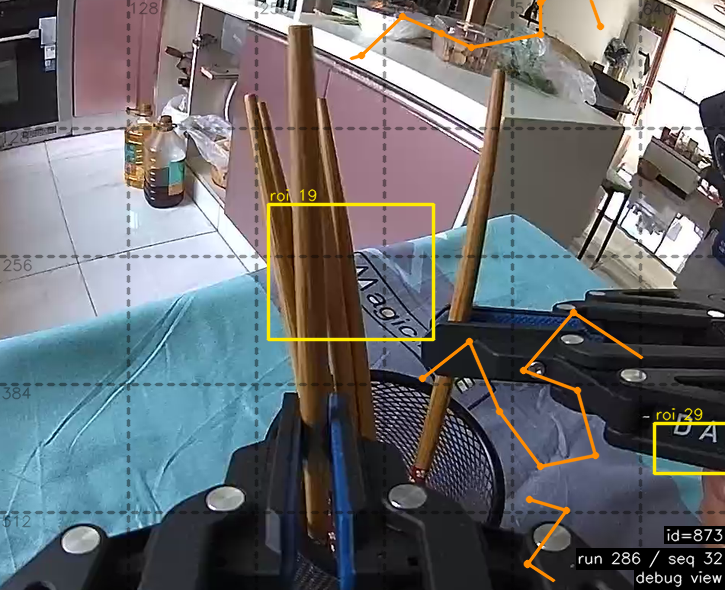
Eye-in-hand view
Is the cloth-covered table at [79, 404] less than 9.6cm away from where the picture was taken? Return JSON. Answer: {"value": false}
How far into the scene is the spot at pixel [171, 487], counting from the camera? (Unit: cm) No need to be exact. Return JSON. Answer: {"value_cm": 21}
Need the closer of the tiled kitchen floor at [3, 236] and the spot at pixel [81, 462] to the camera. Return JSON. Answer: {"value": "spot at pixel [81, 462]"}
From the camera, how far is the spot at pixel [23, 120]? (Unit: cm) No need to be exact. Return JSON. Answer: {"value_cm": 164}
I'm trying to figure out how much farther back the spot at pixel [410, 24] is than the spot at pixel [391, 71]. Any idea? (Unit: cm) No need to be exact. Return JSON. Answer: {"value_cm": 17}
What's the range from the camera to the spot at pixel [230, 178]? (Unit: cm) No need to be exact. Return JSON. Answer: {"value_cm": 141}
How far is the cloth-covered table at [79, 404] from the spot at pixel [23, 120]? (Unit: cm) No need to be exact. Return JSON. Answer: {"value_cm": 216}
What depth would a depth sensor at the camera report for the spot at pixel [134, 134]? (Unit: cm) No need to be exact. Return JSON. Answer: {"value_cm": 154}
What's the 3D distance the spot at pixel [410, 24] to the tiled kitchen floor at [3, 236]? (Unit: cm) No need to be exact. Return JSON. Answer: {"value_cm": 146}
